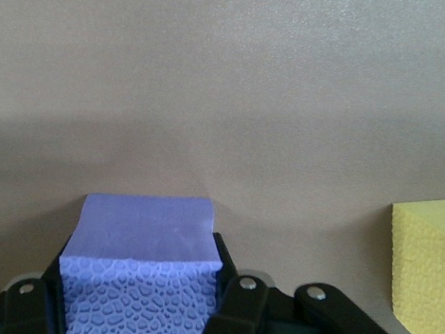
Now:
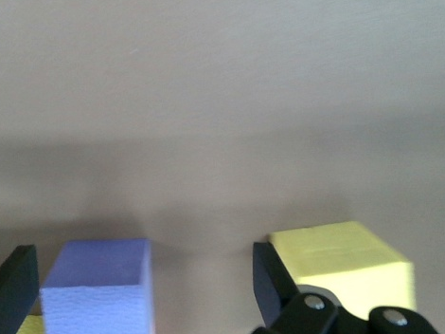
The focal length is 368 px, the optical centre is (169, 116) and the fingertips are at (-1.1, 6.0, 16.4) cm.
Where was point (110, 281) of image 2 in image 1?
[171, 252]
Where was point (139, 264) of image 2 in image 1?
[203, 230]
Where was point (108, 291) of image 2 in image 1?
[170, 270]
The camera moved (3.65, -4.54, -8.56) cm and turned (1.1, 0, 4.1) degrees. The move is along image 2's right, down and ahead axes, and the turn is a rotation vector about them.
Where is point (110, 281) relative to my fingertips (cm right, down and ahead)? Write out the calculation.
Same point in image 1: (171, 252)
Lens distortion: small
Corrected for the turn = (171, 252) rotated by (-1.1, 0, -4.1) degrees = (181, 260)
Disparity in x = 181 − 110 = 71 px
Pixels from centre = 181 − 169 = 12 px
Depth = (focal length × move right − pixels from centre × move ahead) ÷ disparity = (368 × 3.65 − 12 × (-8.56)) ÷ 71 = (1343.2 − (-102.72)) ÷ 71 = 1445.92 ÷ 71 = 20.4 cm
Right of the camera = (x − centre x) × depth ÷ focal length = (110 − 169) × 20.4 ÷ 368 = -3.3 cm
Down from the camera = (y − centre y) × depth ÷ focal length = (281 − 116) × 20.4 ÷ 368 = 9.1 cm
Offset = (right, down, depth) − fingertips = (-3.3, 9.1, 20.4) − (-1.1, 6.0, 16.4) = (-2.2, 3.1, 4.0) cm
Between the fingers? no
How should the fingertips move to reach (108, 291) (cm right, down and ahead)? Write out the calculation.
Same point in image 1: (170, 270)
Lens distortion: small
Corrected for the turn = (170, 270) rotated by (-1.1, 0, -4.1) degrees = (181, 278)
Disparity in x = 181 − 108 = 73 px
Pixels from centre = 181 − 169 = 12 px
Depth = (focal length × move right − pixels from centre × move ahead) ÷ disparity = (368 × 3.65 − 12 × (-8.56)) ÷ 73 = (1343.2 − (-102.72)) ÷ 73 = 1445.92 ÷ 73 = 19.8 cm
Right of the camera = (x − centre x) × depth ÷ focal length = (108 − 169) × 19.8 ÷ 368 = -3.3 cm
Down from the camera = (y − centre y) × depth ÷ focal length = (291 − 116) × 19.8 ÷ 368 = 9.4 cm
Offset = (right, down, depth) − fingertips = (-3.3, 9.4, 19.8) − (-1.1, 6.0, 16.4) = (-2.2, 3.4, 3.4) cm
Between the fingers? no
